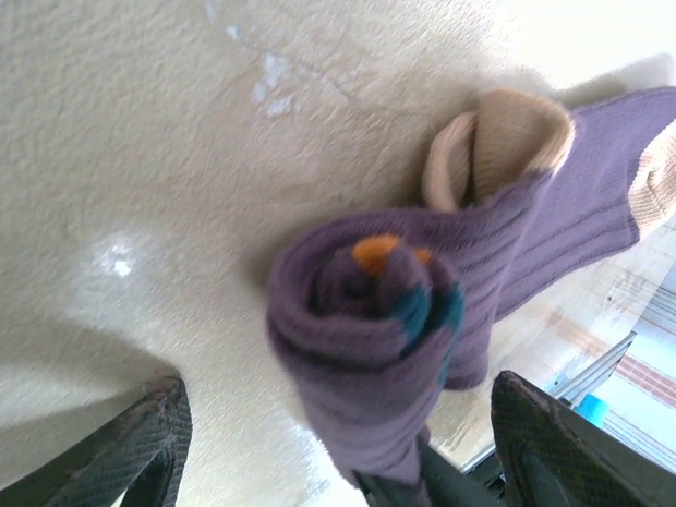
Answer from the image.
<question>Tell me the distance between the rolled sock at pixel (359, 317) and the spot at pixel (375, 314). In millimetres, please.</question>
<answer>3</answer>
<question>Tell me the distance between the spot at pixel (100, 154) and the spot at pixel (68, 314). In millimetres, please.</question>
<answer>29</answer>
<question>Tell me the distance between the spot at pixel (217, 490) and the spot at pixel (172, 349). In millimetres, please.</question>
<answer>61</answer>
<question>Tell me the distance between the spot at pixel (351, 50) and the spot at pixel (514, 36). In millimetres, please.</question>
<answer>55</answer>
